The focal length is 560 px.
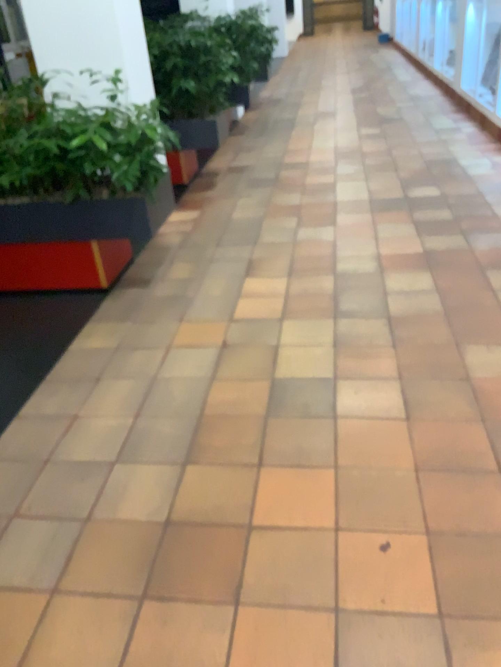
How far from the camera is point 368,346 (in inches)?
96.0

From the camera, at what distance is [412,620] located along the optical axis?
1368 mm

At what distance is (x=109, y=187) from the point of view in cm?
276

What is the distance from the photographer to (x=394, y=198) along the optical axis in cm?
413

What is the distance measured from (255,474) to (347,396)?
1.70ft

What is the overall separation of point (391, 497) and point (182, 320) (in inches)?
57.0

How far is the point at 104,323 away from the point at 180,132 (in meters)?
2.33

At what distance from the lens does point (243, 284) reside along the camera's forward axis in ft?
10.2

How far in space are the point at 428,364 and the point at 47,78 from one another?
2.83 m

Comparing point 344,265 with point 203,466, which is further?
point 344,265

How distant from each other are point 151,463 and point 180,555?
1.34ft

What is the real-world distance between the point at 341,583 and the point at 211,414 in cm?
85

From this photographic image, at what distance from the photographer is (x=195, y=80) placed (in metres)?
4.46

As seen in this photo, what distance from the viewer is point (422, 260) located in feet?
10.3

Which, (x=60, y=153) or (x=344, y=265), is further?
(x=344, y=265)

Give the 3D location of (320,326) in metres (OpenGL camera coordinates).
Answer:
(0.33, 0.00, -2.63)

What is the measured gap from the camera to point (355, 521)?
5.39 ft

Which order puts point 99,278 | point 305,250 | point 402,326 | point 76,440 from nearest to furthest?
1. point 76,440
2. point 402,326
3. point 99,278
4. point 305,250

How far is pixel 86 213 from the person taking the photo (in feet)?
9.50

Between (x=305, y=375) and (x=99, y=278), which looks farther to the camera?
(x=99, y=278)

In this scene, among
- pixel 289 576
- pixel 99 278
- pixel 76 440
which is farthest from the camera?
pixel 99 278

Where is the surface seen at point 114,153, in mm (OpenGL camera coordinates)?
(-657, 844, -2756)

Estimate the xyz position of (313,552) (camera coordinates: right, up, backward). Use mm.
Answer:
(177, -627, -1564)
